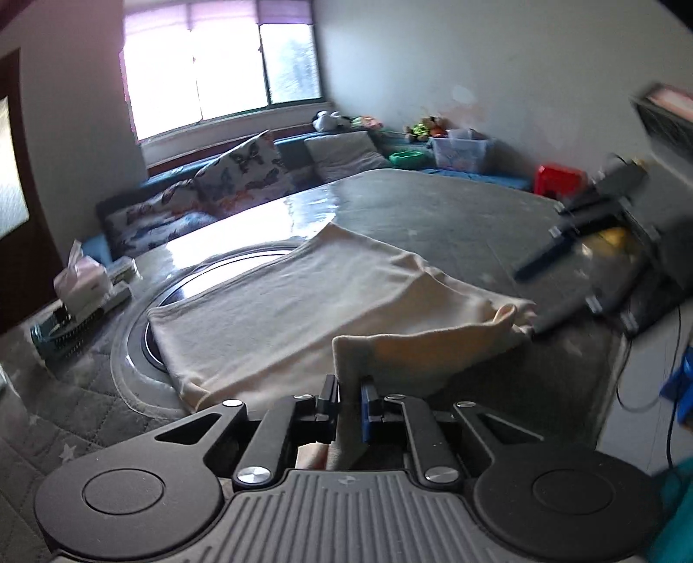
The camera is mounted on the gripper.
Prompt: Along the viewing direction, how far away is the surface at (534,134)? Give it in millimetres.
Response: 1702 millimeters

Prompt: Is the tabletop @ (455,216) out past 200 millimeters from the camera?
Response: yep

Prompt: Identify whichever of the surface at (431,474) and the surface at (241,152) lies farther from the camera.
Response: the surface at (241,152)

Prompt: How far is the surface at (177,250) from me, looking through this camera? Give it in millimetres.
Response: 521 millimeters

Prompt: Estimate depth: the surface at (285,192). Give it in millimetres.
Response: 2053 millimeters

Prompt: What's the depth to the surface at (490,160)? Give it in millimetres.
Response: 1960 millimeters

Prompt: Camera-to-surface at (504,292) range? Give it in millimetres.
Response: 295 millimeters

